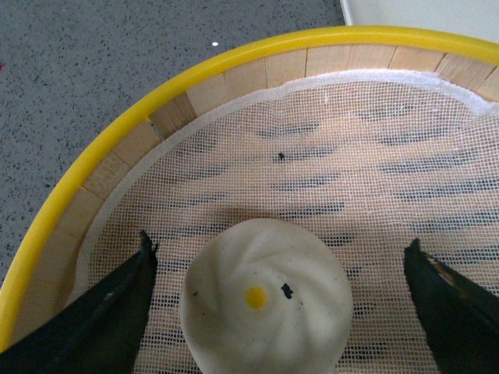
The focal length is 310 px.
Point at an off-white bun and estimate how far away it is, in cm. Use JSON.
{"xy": [293, 335], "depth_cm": 8.7}
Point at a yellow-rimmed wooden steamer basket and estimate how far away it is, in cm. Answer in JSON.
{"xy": [39, 282], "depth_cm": 10.4}
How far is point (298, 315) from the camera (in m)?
0.088
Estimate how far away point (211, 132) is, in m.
0.145
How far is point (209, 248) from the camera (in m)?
0.103
